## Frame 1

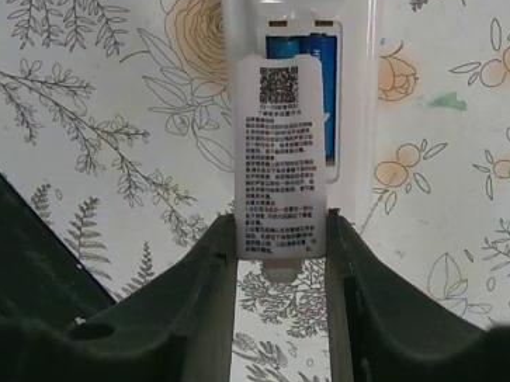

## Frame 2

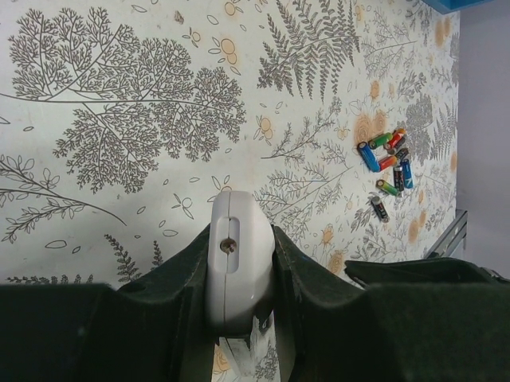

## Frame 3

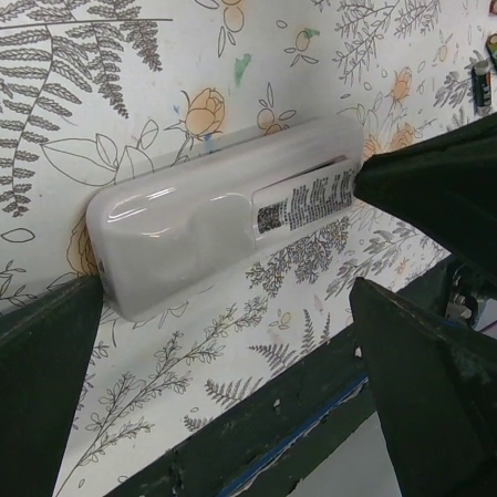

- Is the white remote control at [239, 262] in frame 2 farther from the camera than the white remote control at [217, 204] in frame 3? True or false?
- false
